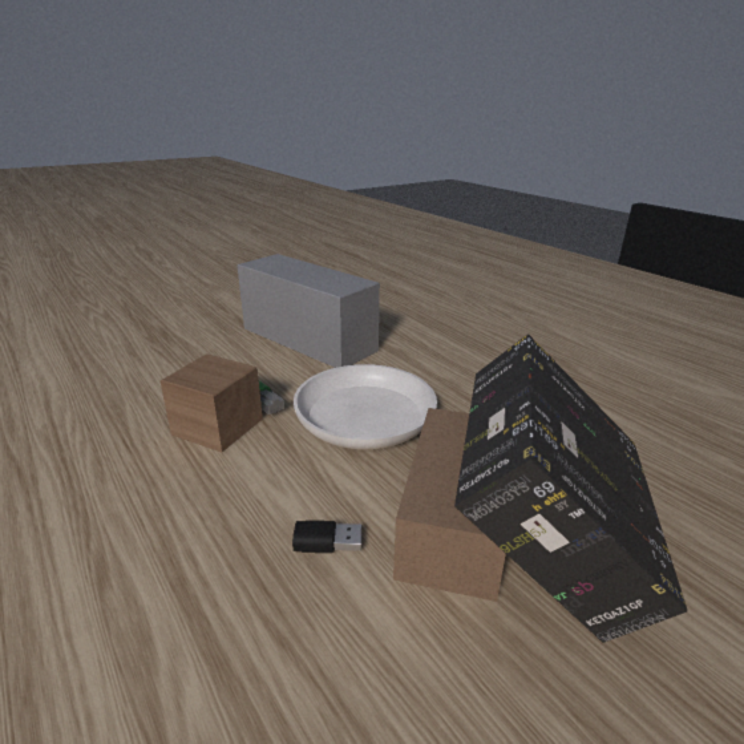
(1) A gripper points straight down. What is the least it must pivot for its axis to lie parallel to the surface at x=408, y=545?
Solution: Approx. 0°.
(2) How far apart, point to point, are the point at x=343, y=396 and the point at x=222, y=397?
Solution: Approx. 9 cm.
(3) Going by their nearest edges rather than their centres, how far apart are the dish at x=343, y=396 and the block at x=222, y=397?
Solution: Approx. 2 cm.
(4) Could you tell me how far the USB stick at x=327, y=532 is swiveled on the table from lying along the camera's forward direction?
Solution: Approx. 90°.
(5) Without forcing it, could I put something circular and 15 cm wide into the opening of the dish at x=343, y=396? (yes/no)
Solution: No.
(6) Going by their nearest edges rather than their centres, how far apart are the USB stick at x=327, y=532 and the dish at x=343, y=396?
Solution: Approx. 6 cm.
